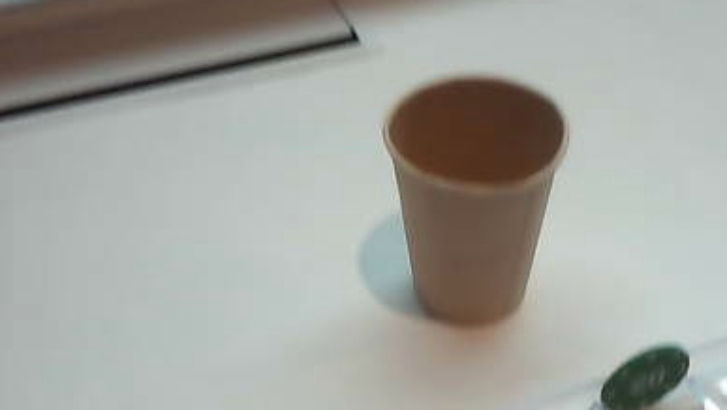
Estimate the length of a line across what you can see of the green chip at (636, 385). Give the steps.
Actual size ≈ 3.6 cm
Endpoints: (609, 407), (681, 350)
Apparent size = √((681 - 609)² + (407 - 350)²) = 92 px
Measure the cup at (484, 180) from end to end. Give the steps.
Actual size ≈ 10.3 cm
Endpoints: (464, 78), (510, 310)
Apparent size = √((510 - 464)² + (310 - 78)²) = 237 px
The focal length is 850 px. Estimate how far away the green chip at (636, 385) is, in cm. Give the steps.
Distance from the camera = focal length · actual size / apparent size = 850 · 3.6 / 92 = 33.3 cm
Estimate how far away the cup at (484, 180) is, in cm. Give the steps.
Distance from the camera = focal length · actual size / apparent size = 850 · 10.3 / 237 = 36.9 cm
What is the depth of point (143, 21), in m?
0.57
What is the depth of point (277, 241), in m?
0.42
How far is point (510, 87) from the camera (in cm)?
35.6
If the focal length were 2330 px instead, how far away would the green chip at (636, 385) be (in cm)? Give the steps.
Distance from the camera = focal length · actual size / apparent size = 2330 · 3.6 / 92 = 91.2 cm
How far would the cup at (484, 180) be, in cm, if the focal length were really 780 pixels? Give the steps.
Distance from the camera = focal length · actual size / apparent size = 780 · 10.3 / 237 = 33.9 cm
